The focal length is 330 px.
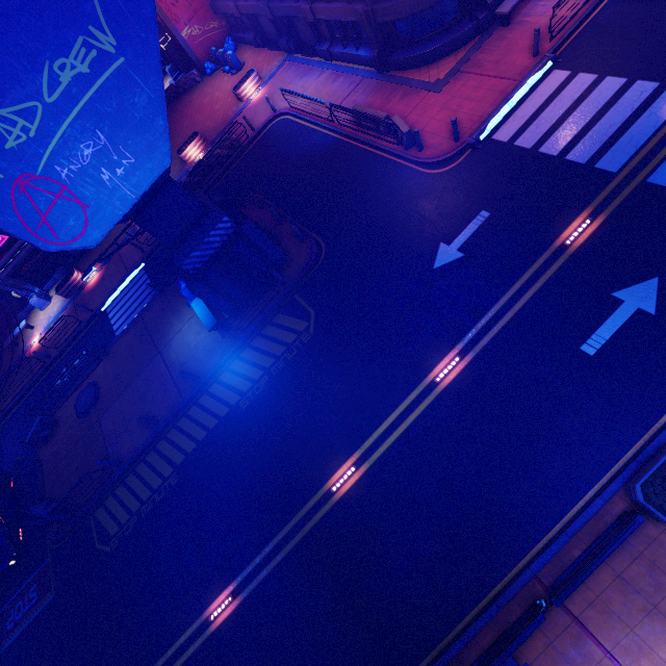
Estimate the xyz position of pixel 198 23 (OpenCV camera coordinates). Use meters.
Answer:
(-11.24, -25.83, 27.78)

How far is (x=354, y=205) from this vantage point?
52.5ft

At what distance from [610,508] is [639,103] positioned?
13480 millimetres

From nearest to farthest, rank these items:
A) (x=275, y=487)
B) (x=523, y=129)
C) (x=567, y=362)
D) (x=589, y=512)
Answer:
(x=589, y=512)
(x=567, y=362)
(x=275, y=487)
(x=523, y=129)

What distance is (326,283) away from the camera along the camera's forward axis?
1494cm

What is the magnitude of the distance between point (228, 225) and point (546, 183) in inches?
488

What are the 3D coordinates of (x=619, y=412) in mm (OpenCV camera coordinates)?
(7600, 2110, 8828)

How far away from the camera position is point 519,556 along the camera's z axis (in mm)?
8633

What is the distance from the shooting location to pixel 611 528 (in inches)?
311

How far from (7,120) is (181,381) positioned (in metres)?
11.8

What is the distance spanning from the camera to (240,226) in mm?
14445

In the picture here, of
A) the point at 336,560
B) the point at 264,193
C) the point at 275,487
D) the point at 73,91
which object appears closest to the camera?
the point at 73,91

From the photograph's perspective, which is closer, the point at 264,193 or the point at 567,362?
the point at 567,362

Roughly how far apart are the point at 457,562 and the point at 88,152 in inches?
553

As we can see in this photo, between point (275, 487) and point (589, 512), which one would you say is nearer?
point (589, 512)

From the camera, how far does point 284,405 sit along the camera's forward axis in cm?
1351

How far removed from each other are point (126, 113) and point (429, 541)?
44.8ft

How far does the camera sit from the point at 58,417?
19938 mm

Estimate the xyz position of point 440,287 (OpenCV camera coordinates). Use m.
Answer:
(4.02, -1.69, 12.42)

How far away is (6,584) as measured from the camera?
16781mm

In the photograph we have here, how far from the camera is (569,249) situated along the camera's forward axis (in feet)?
35.8

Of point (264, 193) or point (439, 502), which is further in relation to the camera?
point (264, 193)

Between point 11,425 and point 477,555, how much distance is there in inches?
1134
